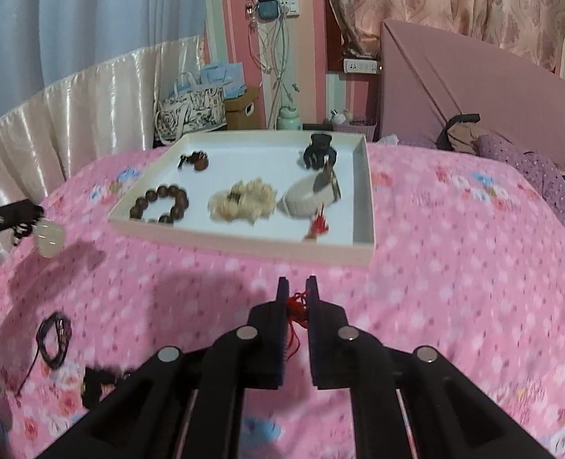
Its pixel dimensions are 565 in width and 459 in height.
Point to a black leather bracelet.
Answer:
(53, 339)

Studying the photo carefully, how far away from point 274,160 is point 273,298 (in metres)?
0.246

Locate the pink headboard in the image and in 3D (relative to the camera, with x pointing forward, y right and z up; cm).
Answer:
(481, 85), at (74.6, 88.7, 63.5)

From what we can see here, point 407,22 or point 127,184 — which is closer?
point 127,184

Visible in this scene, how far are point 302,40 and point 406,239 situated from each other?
1.033 metres

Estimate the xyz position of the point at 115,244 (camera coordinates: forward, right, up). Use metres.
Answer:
(0.299, -0.231, -0.024)

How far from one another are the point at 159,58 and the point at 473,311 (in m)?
0.978

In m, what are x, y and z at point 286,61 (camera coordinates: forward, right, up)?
(0.961, 0.009, 0.739)

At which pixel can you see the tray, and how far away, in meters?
[245,244], 0.255 meters

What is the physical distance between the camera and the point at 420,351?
60 mm

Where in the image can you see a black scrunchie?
(97, 385)

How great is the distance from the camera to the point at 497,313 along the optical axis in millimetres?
176

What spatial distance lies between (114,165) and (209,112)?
1.352 ft

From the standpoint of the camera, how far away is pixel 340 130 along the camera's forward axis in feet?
3.441

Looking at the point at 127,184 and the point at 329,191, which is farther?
the point at 127,184

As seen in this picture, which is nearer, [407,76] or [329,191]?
[329,191]

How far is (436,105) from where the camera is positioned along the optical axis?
0.854 metres

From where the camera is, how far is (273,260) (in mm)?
265

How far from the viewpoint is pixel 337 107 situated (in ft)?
3.558

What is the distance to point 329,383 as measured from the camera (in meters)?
0.062

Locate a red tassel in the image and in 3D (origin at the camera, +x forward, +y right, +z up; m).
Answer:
(317, 229), at (0.280, 0.038, 0.000)

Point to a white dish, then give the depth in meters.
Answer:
(307, 197), 0.282 meters

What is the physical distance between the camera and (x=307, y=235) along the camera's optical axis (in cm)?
28.3
